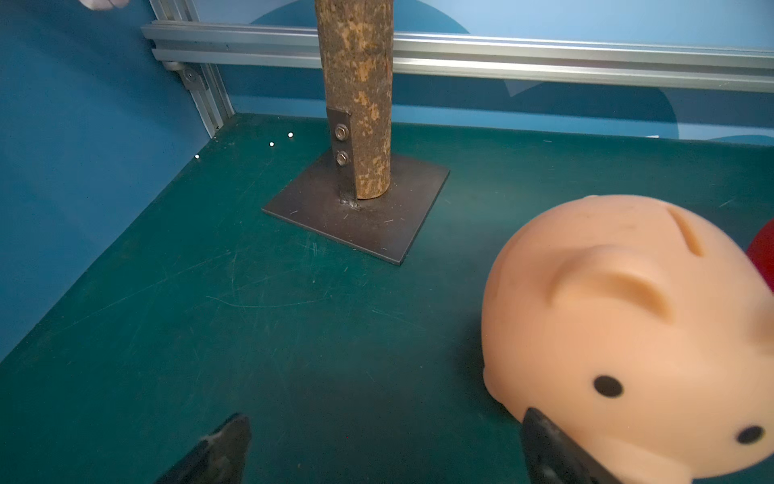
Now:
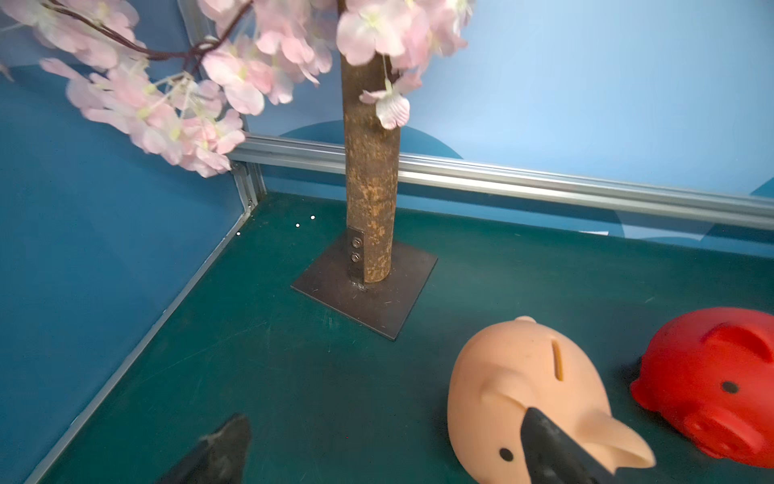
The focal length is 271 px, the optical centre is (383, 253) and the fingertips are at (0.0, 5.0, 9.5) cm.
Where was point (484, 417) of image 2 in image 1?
[561, 329]
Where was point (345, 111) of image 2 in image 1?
out of view
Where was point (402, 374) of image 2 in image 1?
[411, 303]
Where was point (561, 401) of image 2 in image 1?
[712, 285]
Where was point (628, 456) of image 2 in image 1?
out of view
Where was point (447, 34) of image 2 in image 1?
out of view
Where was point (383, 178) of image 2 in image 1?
[371, 5]
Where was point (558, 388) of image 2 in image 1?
[699, 266]
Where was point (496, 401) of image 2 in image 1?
[584, 299]
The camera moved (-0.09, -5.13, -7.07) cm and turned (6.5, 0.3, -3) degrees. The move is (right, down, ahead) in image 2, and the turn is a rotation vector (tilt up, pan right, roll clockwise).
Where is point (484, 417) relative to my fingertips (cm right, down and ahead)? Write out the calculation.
In image 1: (561, 329)
Lens distortion: small
Without the rotation = (561, 329) rotated by (-6.5, -0.3, 3) degrees = (561, 373)
Shift in x = 561 - 484 = 77 px
Pixels from centre = 561 - 383 = 178 px
Depth = (focal length * move right - pixels from centre * move ahead) / shift = (271 * (-0.09) - 178 * (-7.07)) / 77 = (-24.39 - (-1258.46)) / 77 = 1234.07 / 77 = 16.0 cm
Right of the camera ≈ 6.0 cm
Down from the camera ≈ 9.0 cm
From the fingertips = (right, down, depth) - fingertips = (6.0, 9.0, 16.0) - (0.0, 5.0, 9.5) = (6.0, 4.0, 6.5) cm
Between the fingers? no
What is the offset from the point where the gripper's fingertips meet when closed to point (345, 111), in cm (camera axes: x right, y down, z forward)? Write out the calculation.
In image 1: out of view, so can't triangulate
Depth by eye ≈ 20.2 cm
Right of the camera ≈ -2.8 cm
Down from the camera ≈ -10.0 cm
From the fingertips = (right, down, depth) - fingertips = (-2.8, -10.0, 20.2) - (0.0, 5.0, 9.5) = (-2.8, -15.0, 10.7) cm
Between the fingers? no
